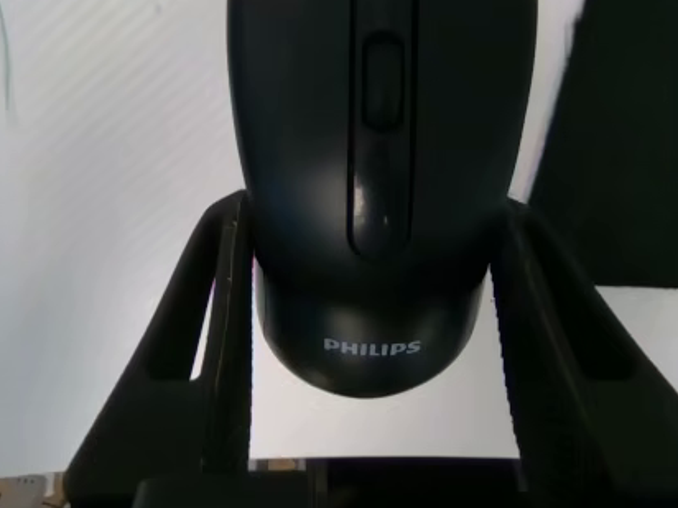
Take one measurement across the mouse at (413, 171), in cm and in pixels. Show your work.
True span ~ 5.3 cm
Endpoints: (242, 171), (512, 171)
Span in pixels = 512 - 242 = 270 px
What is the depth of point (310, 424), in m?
0.275
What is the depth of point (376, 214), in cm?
9.7
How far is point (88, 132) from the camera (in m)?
0.204
